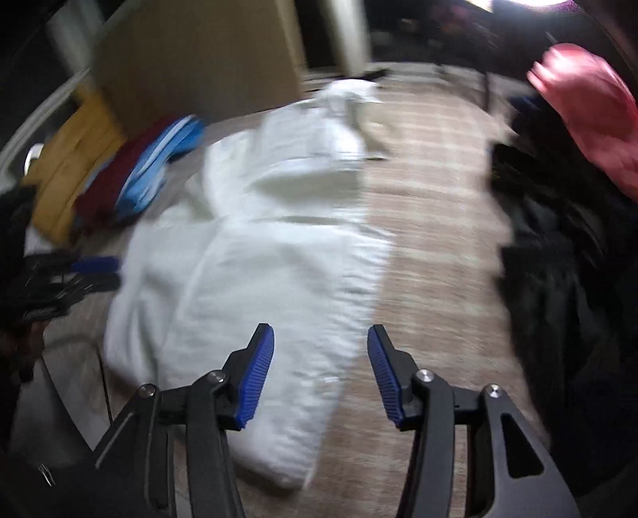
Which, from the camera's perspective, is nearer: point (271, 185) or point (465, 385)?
point (465, 385)

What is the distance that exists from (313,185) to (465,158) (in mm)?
171

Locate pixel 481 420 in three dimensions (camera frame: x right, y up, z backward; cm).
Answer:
(5.2, -4.9, -5.3)

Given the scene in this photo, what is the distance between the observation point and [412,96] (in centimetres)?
29.7

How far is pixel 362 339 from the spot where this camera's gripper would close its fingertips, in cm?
4.0

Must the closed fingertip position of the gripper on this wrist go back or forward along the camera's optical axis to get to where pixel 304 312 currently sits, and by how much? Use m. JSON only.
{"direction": "forward", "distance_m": 0.042}

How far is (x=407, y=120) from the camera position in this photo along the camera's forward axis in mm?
261

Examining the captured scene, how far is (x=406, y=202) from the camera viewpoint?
0.652ft

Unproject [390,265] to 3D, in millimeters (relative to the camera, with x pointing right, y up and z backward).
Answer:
(53, 2, -176)

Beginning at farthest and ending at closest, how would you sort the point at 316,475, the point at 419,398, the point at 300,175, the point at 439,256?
the point at 300,175 > the point at 439,256 > the point at 316,475 > the point at 419,398

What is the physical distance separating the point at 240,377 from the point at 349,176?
0.205 m

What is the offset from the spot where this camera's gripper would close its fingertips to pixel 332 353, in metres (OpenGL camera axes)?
(0.009, -0.020, -0.026)

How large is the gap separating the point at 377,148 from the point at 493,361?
0.230 meters

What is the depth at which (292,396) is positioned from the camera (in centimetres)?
14.2

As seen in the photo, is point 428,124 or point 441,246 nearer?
point 441,246

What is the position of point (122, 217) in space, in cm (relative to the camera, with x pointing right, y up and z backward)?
(-32.9, 8.3, -30.9)

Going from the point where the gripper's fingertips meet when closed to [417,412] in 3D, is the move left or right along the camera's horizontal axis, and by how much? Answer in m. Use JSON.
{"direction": "right", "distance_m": 0.030}

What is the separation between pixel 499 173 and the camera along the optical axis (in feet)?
0.600

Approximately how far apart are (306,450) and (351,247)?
0.151m

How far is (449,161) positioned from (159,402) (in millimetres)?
290

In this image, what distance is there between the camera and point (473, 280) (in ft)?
0.511

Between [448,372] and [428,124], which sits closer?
[448,372]

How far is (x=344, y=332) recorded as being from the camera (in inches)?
6.30

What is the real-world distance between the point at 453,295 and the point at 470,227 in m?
0.065

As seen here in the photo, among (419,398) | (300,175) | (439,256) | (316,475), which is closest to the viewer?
(419,398)

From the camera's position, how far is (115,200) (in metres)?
0.280

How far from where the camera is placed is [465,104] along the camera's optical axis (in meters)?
0.272
